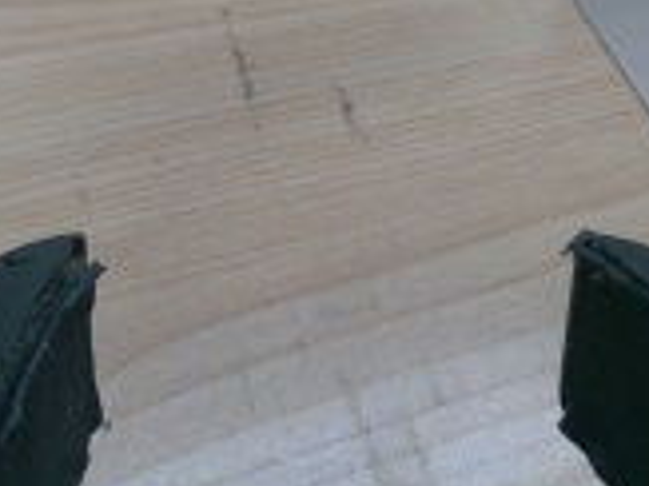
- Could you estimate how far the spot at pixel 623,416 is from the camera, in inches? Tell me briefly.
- The camera is 3.7 in from the spot at pixel 623,416.
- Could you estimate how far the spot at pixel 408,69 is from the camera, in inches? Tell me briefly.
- The camera is 8.2 in from the spot at pixel 408,69.
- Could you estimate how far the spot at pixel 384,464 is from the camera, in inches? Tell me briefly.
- The camera is 6.4 in from the spot at pixel 384,464.
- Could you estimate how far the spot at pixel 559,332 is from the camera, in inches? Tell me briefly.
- The camera is 7.0 in from the spot at pixel 559,332.
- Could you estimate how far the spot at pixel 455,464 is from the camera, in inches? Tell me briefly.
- The camera is 6.4 in from the spot at pixel 455,464.
